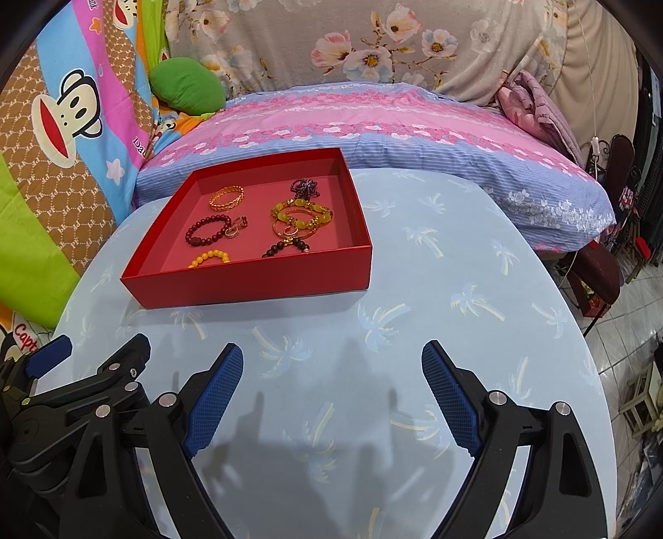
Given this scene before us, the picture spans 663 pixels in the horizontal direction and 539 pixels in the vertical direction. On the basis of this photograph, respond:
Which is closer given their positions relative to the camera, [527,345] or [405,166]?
[527,345]

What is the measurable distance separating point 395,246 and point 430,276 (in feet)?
0.168

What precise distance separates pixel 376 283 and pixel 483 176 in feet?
1.205

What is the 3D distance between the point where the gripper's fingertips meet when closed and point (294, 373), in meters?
0.066

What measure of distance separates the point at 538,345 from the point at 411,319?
5.00 inches

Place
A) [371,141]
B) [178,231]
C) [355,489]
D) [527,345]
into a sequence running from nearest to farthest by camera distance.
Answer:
[355,489] → [527,345] → [178,231] → [371,141]

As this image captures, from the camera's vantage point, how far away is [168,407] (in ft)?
0.201

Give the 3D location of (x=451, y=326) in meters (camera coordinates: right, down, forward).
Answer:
(0.098, 0.039, 0.196)

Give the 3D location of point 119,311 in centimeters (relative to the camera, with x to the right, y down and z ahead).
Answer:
(-24.8, 3.8, 22.1)

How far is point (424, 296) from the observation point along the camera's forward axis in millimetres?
218

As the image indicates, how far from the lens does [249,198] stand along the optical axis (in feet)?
1.154

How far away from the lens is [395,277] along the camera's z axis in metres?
0.234

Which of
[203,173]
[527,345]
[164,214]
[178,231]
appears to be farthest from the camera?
[203,173]

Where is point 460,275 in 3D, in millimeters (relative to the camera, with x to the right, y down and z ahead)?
(125, -4, 231)

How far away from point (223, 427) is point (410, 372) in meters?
0.142

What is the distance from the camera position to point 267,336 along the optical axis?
0.200 m

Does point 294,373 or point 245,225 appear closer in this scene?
point 294,373

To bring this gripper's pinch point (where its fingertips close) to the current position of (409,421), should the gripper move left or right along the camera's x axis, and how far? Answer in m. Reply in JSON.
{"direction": "right", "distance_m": 0.050}

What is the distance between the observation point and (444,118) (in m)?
0.591

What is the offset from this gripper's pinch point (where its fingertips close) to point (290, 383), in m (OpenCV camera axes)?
(-0.032, 0.039, 0.044)

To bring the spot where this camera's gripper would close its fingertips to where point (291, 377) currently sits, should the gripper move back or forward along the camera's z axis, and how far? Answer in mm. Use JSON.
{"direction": "forward", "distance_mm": 48}

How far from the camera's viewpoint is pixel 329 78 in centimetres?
88.5

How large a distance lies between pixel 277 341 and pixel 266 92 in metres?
1.161

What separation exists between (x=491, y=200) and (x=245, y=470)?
1.449 ft

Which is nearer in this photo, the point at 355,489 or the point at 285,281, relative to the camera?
the point at 355,489

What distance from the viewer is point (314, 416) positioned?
0.514 feet

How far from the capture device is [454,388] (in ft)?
0.244
